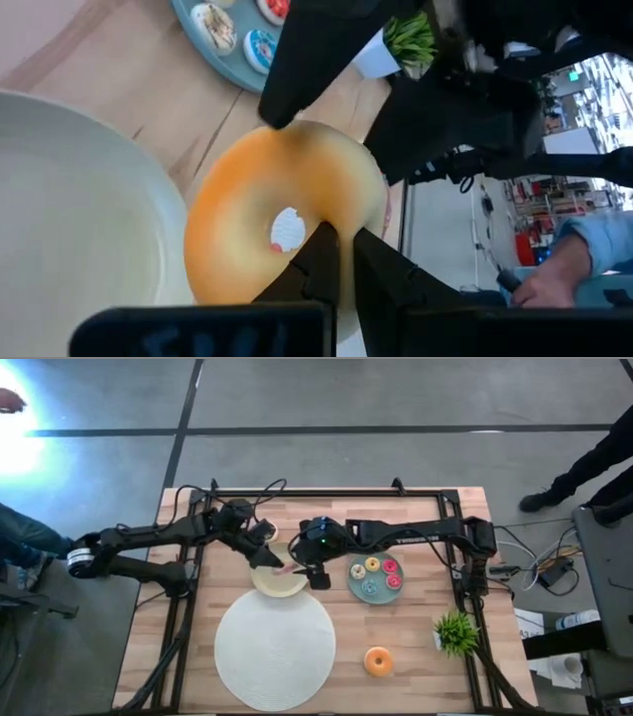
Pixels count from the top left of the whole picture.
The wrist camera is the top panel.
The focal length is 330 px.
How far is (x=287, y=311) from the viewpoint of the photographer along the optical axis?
35 mm

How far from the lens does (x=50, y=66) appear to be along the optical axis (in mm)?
213

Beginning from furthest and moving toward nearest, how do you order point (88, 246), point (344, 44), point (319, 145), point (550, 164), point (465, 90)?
point (550, 164) → point (88, 246) → point (465, 90) → point (319, 145) → point (344, 44)

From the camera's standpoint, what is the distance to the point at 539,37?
121mm

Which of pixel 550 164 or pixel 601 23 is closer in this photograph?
pixel 601 23

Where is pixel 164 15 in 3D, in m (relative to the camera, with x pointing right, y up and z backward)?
(-0.135, 0.145, -0.289)

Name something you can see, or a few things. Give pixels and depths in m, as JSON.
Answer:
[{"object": "tan underside", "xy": [244, 216], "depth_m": 0.116}]

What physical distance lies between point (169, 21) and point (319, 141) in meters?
0.258

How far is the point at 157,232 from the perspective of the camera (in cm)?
23.1

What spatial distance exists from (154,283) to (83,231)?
0.183 ft

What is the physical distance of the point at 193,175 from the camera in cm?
27.7

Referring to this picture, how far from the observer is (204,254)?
111mm

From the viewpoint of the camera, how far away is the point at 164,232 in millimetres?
233

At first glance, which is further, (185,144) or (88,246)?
(185,144)

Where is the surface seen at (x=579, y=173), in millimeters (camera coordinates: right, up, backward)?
(200, 4, -244)

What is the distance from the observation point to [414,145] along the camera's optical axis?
0.141 meters

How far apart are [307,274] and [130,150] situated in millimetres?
199

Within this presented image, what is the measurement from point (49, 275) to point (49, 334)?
0.032 metres
